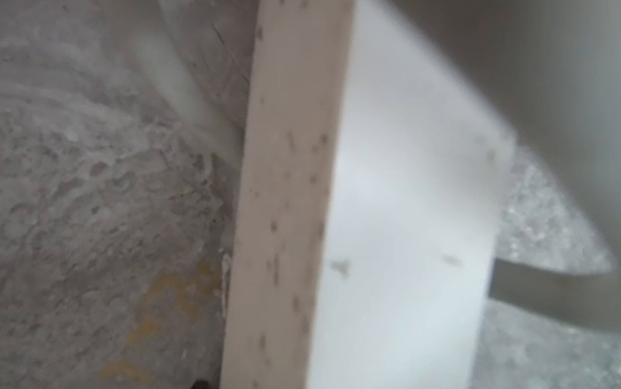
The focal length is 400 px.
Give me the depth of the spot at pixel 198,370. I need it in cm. Looks like 9.9 centimeters.
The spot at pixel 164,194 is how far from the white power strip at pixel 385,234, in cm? Straight line: 5.7 centimeters.
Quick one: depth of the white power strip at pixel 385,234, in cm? Somewhere near 5.5 centimeters.
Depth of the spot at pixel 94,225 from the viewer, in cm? It's about 9.1 centimeters away.
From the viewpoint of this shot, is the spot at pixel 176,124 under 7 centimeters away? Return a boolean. false
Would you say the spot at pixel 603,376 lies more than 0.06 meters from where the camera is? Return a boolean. true
